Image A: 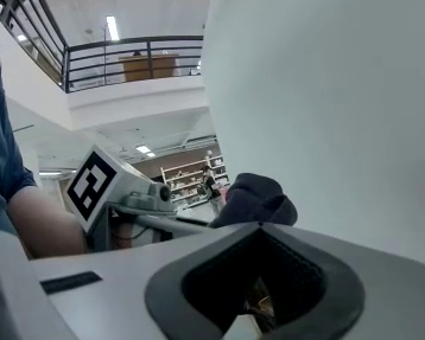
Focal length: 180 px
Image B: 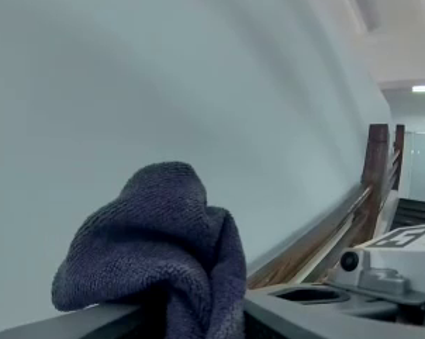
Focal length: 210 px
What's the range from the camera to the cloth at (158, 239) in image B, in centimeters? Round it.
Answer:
About 9 centimeters.
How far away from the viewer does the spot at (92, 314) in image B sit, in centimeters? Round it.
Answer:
About 6 centimeters.
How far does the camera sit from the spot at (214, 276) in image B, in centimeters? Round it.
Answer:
About 8 centimeters.
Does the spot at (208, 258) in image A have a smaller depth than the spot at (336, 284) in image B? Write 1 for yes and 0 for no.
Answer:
1
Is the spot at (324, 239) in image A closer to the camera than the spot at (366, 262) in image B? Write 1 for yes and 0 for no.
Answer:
1
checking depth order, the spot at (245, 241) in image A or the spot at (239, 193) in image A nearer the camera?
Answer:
The spot at (245, 241) in image A.
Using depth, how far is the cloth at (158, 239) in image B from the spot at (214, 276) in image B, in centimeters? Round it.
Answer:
About 3 centimeters.
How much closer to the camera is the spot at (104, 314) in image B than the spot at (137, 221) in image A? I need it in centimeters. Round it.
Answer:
9 centimeters.
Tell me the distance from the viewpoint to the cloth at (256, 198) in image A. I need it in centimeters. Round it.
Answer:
About 16 centimeters.
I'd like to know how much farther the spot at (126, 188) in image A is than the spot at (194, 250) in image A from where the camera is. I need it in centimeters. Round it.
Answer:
About 9 centimeters.
